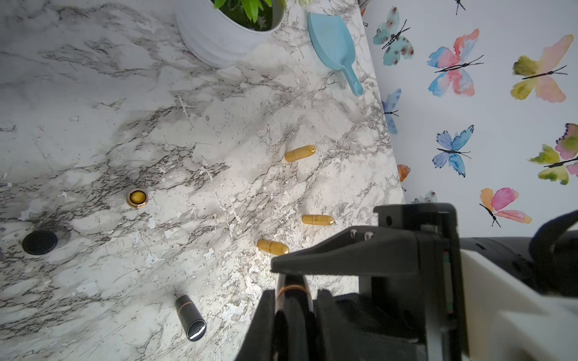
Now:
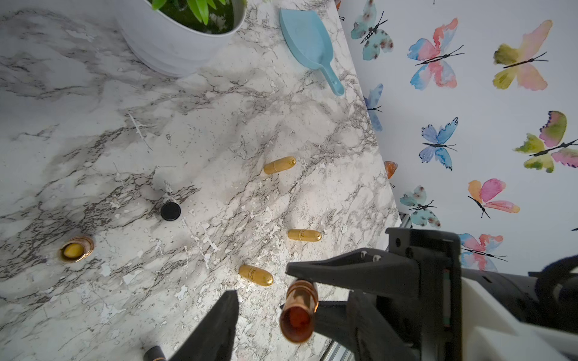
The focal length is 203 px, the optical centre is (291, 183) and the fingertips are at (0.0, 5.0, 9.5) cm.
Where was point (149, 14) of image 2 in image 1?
[209, 11]
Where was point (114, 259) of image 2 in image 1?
[158, 215]
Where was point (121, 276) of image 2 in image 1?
[163, 231]
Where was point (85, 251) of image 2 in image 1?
[146, 198]
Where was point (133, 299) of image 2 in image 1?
[170, 252]
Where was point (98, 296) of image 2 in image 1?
[145, 244]
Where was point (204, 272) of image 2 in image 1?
[228, 239]
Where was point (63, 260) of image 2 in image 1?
[130, 203]
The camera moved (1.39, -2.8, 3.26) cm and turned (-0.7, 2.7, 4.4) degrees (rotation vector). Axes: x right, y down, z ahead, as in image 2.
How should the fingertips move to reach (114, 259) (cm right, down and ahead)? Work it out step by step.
In image 1: (158, 215)
Lens distortion: small, but non-square pixels can throw off triangulation
Depth ≈ 22.0 cm
Right of the camera ≈ -19.3 cm
Down from the camera ≈ 7.7 cm
Offset = (right, down, depth) − fingertips = (-19.3, 7.7, 22.0) − (0.0, 5.0, 9.5) = (-19.3, 2.7, 12.5) cm
Between the fingers? no
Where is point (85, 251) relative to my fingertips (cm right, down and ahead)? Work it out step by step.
In image 1: (146, 198)
Lens distortion: small
Corrected for the turn = (146, 198) rotated by (0.7, -2.7, -4.4) degrees = (133, 208)
Disparity in x = 133 − 85 = 48 px
Pixels from centre = 133 − 291 = -158 px
Depth = (focal length × move right − pixels from centre × move ahead) / disparity = (203 × 1.39 − (-158) × 3.26) / 48 = (282.17 − (-515.08)) / 48 = 797.25 / 48 = 16.6 cm
Right of the camera ≈ -17.0 cm
Down from the camera ≈ 5.1 cm
Offset = (right, down, depth) − fingertips = (-17.0, 5.1, 16.6) − (0.0, 5.0, 9.5) = (-17.0, 0.1, 7.1) cm
Between the fingers? no
